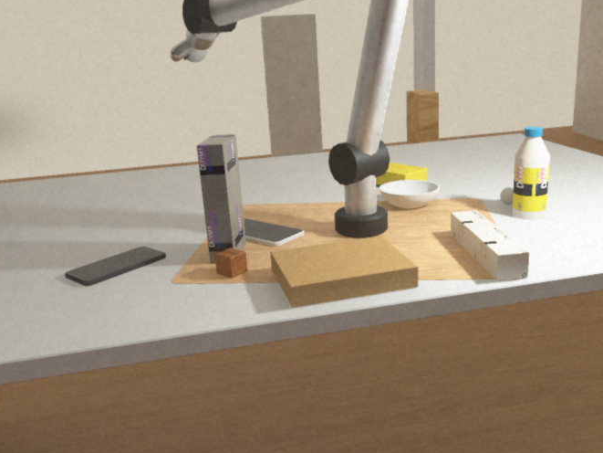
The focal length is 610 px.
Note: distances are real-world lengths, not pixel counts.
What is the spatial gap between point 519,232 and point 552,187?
12.26 inches

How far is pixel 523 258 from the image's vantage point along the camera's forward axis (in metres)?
0.82

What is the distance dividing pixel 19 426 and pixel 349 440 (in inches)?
38.02

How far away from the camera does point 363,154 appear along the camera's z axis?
1.00m

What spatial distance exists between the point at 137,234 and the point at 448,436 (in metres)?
1.01

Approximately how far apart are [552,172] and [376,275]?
778 mm

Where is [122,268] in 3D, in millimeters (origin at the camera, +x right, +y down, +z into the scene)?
(-273, 65, 947)

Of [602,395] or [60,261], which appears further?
[602,395]

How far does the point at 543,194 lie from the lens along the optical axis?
105.8 cm

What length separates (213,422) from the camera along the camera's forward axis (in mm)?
1762

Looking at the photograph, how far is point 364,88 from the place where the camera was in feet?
3.12

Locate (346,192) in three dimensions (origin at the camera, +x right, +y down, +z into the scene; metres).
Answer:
(0.076, -0.058, 1.042)

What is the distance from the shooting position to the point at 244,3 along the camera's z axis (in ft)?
3.45

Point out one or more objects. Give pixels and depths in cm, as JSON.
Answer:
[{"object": "bowl", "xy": [410, 189], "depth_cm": 124.5}, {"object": "phone", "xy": [114, 266], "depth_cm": 96.1}, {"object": "bottle", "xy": [531, 176], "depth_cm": 104.7}, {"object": "block", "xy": [231, 262], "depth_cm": 89.2}]

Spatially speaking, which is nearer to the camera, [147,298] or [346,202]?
[147,298]

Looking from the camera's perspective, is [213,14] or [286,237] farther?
[213,14]

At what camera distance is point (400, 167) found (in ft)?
4.41

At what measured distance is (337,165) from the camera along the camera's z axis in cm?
102.4
